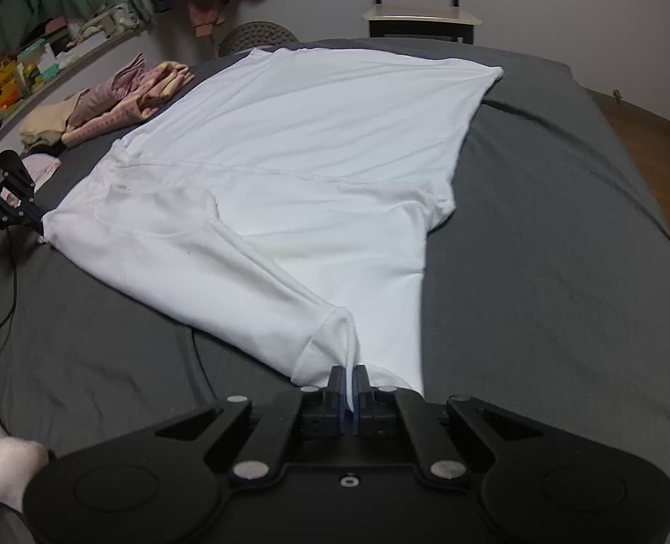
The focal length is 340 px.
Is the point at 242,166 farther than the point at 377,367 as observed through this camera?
Yes

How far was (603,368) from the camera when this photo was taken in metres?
0.14

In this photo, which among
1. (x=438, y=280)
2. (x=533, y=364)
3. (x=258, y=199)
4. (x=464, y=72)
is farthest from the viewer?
(x=464, y=72)

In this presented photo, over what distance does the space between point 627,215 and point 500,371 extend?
20.2cm

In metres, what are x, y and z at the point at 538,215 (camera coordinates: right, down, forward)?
(0.150, -0.045, 0.213)

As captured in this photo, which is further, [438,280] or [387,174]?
[387,174]

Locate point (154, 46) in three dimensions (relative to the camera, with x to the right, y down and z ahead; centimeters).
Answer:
(-86.7, -108.4, 114.4)

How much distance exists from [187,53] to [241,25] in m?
0.32

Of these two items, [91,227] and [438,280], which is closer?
[438,280]

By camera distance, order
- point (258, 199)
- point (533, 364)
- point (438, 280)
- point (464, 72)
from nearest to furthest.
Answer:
1. point (533, 364)
2. point (438, 280)
3. point (258, 199)
4. point (464, 72)

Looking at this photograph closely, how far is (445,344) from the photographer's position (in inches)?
6.60

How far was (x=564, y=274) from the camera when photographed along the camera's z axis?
0.18 meters

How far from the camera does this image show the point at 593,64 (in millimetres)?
1136

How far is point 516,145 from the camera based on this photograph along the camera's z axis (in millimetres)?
267

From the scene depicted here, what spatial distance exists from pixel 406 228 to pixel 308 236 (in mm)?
64

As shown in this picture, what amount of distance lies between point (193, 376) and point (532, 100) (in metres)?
0.45

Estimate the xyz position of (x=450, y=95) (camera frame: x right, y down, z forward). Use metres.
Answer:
(0.128, -0.205, 0.329)

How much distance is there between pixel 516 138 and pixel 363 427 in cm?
30.5

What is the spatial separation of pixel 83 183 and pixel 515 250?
48.4 cm

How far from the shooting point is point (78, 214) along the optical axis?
275 millimetres

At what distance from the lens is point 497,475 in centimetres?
4.8

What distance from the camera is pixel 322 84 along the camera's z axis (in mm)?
379

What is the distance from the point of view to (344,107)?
0.33 m
